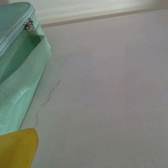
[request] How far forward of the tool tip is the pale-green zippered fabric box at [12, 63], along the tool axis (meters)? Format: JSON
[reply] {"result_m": 0.095}
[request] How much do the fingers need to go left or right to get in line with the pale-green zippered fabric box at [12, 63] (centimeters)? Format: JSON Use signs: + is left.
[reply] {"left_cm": 11.6}
